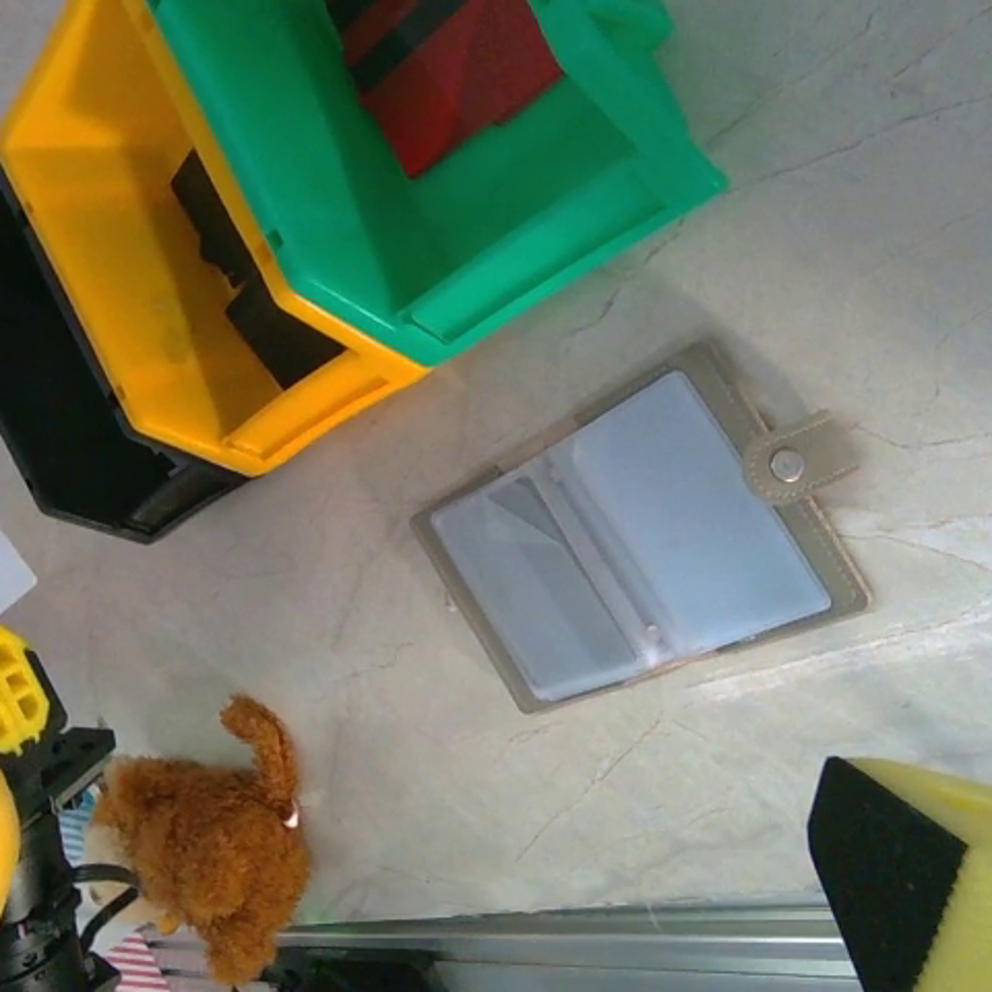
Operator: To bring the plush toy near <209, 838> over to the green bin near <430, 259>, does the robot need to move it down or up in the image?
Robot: Up.
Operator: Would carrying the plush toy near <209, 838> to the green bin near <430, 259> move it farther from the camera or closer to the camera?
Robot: Closer.
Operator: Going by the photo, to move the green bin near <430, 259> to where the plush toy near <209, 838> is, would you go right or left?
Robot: Left.
